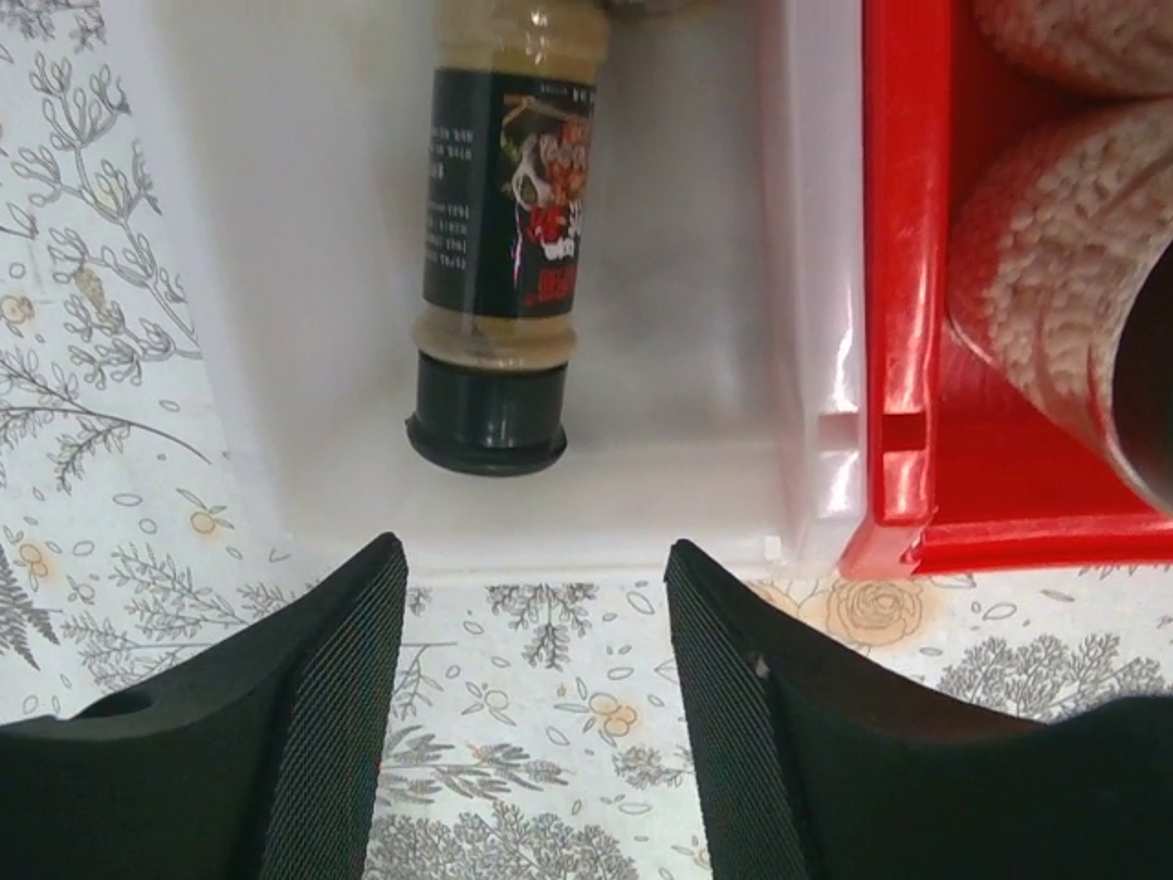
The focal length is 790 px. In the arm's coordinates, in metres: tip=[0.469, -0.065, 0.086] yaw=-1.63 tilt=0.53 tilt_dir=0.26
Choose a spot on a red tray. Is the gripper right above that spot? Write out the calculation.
Red tray: at (996, 495)
Going straight down, the gripper lands at: (592, 416)
Offset right in the picture ≈ 0.095 m
Offset up in the picture ≈ 0.000 m
Picture right, in the arm's axes = (cos(yaw), sin(yaw)) = (cos(-1.63), sin(-1.63)) = (-0.059, -0.998)
Picture up, in the arm's axes = (-sin(yaw), cos(yaw)) = (0.998, -0.059)
Move = offset right × picture right + offset up × picture up = 0.095 × (-0.059, -0.998) + 0.000 × (0.998, -0.059) = (-0.006, -0.095) m
New position = tip + move = (0.469, -0.065) + (-0.006, -0.095) = (0.463, -0.160) m
Length of the move = √((-0.006)² + (-0.095)²) = 0.095 m
Lined up (within 0.02 m)? 0.095 ≥ 0.02, so no
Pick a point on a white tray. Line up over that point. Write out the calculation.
White tray: at (274, 83)
Going straight down, the gripper lands at: (592, 416)
Offset right in the picture ≈ -0.061 m
Offset up in the picture ≈ 0.084 m
Picture right, in the arm's axes = (cos(yaw), sin(yaw)) = (cos(-1.63), sin(-1.63)) = (-0.059, -0.998)
Picture up, in the arm's axes = (-sin(yaw), cos(yaw)) = (0.998, -0.059)
Move = offset right × picture right + offset up × picture up = -0.061 × (-0.059, -0.998) + 0.084 × (0.998, -0.059) = (0.087, 0.056) m
New position = tip + move = (0.469, -0.065) + (0.087, 0.056) = (0.556, -0.009) m
Length of the move = √(0.087² + 0.056²) = 0.103 m
Lined up to begin with (within 0.02 m)? 0.103 ≥ 0.02, so no
